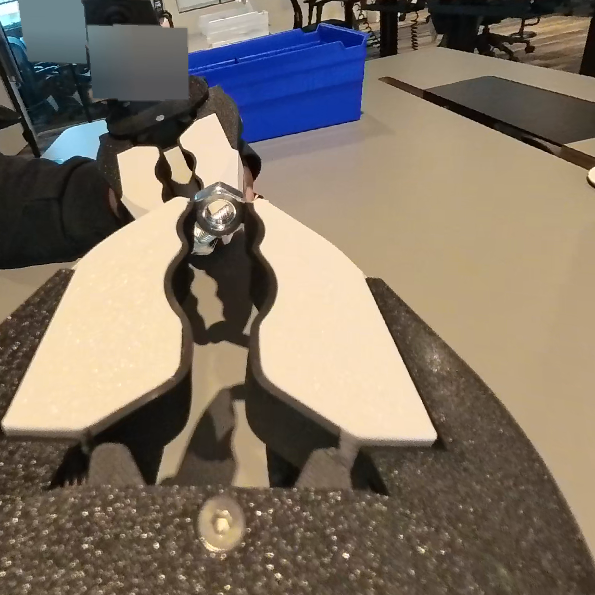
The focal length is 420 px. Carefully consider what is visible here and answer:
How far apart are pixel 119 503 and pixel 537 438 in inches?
7.57

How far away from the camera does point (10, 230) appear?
1.077ft

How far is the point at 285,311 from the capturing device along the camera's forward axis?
0.280ft

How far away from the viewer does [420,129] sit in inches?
19.02

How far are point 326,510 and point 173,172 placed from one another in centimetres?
24.5

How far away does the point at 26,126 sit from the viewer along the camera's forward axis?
180.5 cm

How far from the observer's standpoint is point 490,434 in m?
0.072

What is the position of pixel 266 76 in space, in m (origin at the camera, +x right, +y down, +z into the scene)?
(-0.037, -0.263, 0.461)

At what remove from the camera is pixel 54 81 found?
4.044m

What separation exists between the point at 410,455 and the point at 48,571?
4.8 cm

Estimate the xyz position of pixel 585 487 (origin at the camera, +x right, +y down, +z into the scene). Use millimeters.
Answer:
(100, 65, 189)

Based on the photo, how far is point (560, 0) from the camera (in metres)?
2.071

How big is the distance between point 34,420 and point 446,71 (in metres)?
0.763

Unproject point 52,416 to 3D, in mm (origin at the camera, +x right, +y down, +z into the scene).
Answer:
(-37, 18, 61)

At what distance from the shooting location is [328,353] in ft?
0.259

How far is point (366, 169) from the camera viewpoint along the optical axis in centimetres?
41.8
